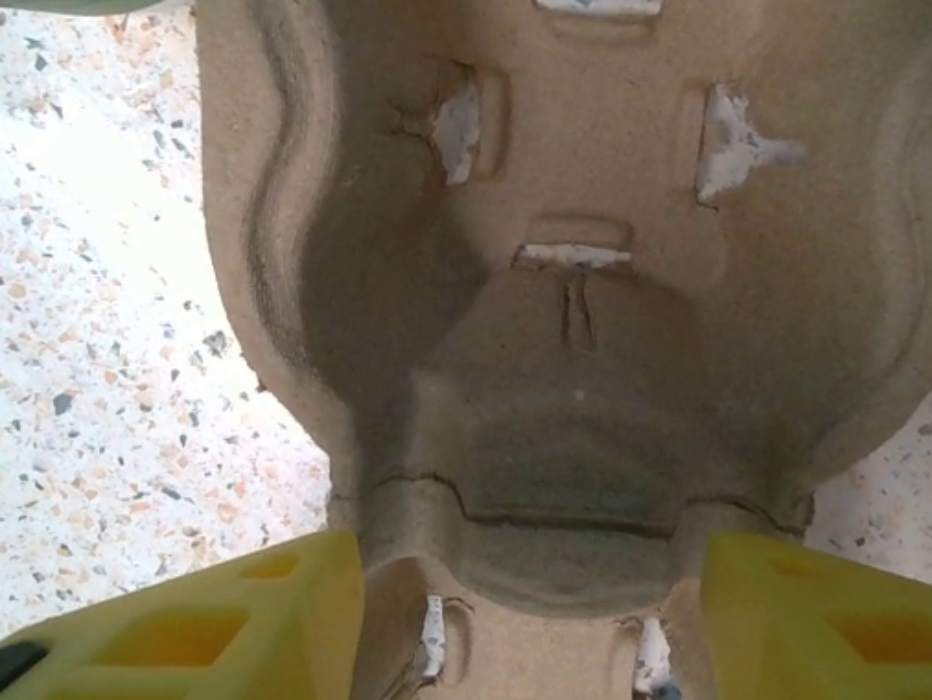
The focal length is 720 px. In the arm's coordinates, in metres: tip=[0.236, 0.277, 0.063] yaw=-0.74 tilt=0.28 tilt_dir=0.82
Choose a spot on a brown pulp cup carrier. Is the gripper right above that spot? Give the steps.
Brown pulp cup carrier: at (584, 341)
Going straight down, the gripper lands at: (530, 530)
Offset right in the picture ≈ 0.008 m
Offset up in the picture ≈ 0.024 m
Picture right, in the arm's axes = (cos(yaw), sin(yaw)) = (cos(-0.74), sin(-0.74)) = (0.738, -0.674)
Picture up, in the arm's axes = (-sin(yaw), cos(yaw)) = (0.674, 0.738)
Move = offset right · picture right + offset up · picture up = 0.008 · (0.738, -0.674) + 0.024 · (0.674, 0.738) = (0.022, 0.012) m
New position = tip + move = (0.236, 0.277) + (0.022, 0.012) = (0.258, 0.289) m
Distance to move = √(0.022² + 0.012²) = 0.025 m
Lined up (within 0.02 m)? 0.025 ≥ 0.02, so no
